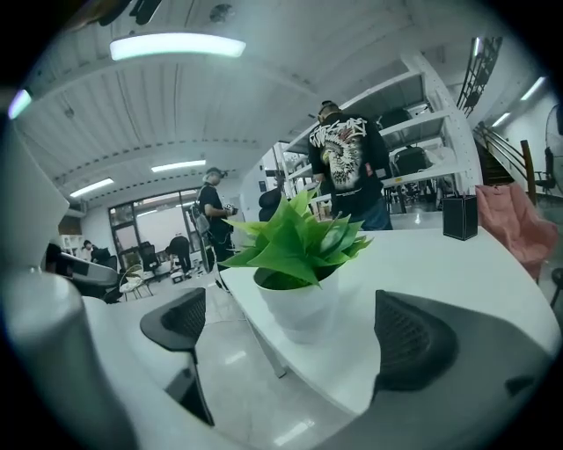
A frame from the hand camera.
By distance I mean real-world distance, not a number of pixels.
Q: Between pixel 369,224 and pixel 267,279, how far is it? Tell me briefly.
A: 777 millimeters
Q: Depth ordering question: pixel 398,166 in front of pixel 330,125 relative to the camera? Yes or no?
A: No
Q: How far does pixel 369,224 lie from the point of view of this shot? Answer in a sentence.
A: It's about 721 millimeters away.
Q: Please determine whether pixel 347,189 is closer to the camera than pixel 267,279. Yes or no?
A: No
Q: Camera distance of pixel 317,152? Tell me briefly.
A: 818 millimeters or so.
